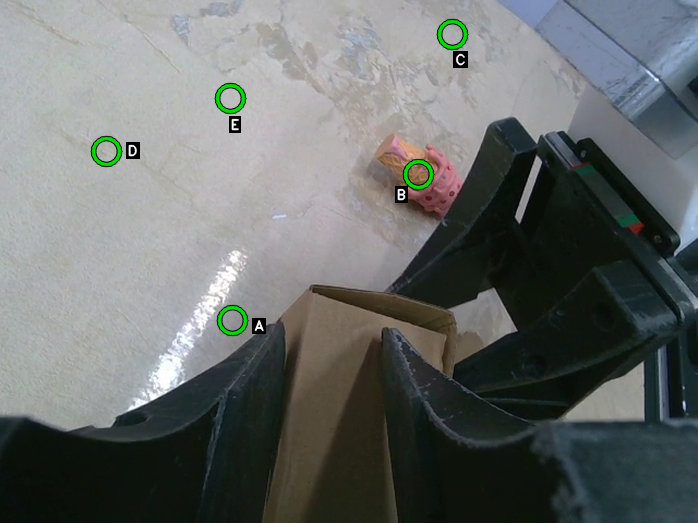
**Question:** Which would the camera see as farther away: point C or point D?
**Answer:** point C

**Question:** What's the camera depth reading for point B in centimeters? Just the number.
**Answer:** 29.3

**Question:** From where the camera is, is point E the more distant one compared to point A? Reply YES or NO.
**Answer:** YES.

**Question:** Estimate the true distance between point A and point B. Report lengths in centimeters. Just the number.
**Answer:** 15.6

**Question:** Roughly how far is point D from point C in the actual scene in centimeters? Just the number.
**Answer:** 35.7

